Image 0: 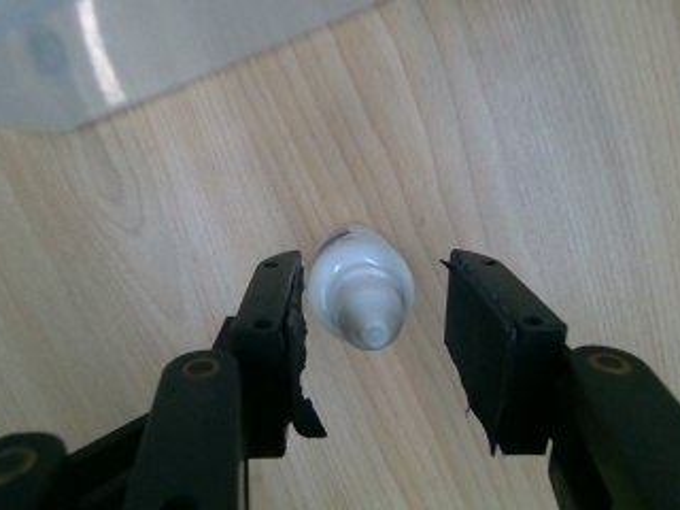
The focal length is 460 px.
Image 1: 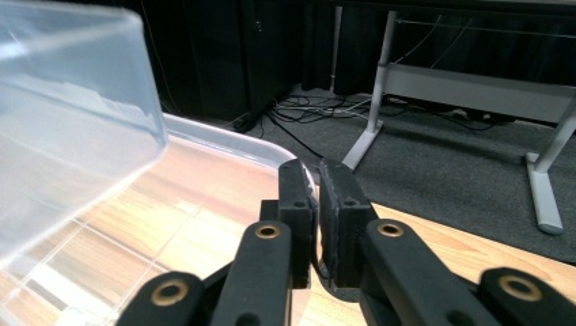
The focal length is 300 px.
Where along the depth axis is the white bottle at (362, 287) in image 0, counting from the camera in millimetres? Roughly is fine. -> About 96 mm
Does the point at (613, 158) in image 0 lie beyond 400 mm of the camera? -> No
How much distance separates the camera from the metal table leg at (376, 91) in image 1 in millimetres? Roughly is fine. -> About 1416 mm
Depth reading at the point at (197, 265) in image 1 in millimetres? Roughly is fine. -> About 239 mm
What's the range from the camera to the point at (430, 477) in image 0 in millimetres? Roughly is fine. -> About 199 mm
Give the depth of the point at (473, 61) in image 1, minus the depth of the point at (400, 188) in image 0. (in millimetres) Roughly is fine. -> 1288 mm
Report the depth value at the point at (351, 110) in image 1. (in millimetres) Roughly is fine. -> About 1789 mm
